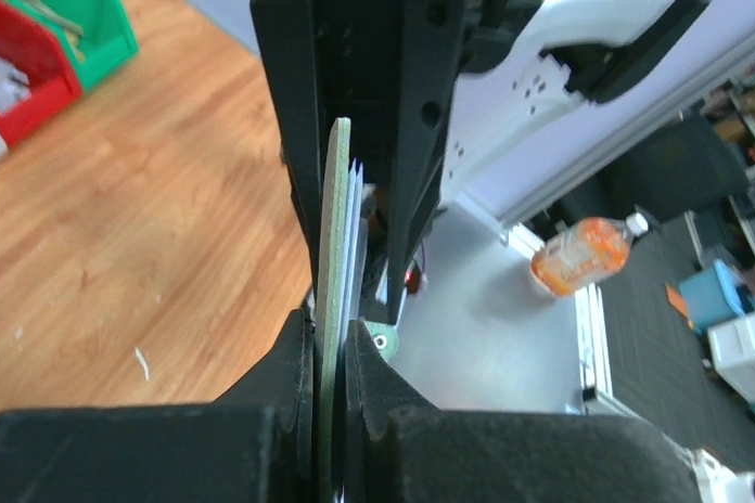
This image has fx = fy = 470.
Query: Of the red bin at (21, 49) and the orange bottle, which is a longer way from the camera?
Result: The orange bottle.
Query: the orange bottle how wide
Measure in mm.
Result: About 107 millimeters.
